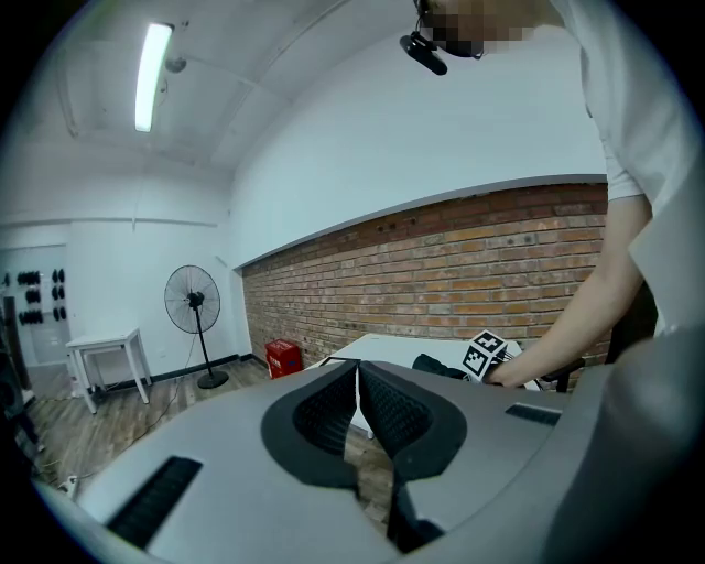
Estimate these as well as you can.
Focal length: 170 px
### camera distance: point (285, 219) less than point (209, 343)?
yes

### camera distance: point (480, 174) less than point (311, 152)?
yes

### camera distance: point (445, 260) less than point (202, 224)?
yes

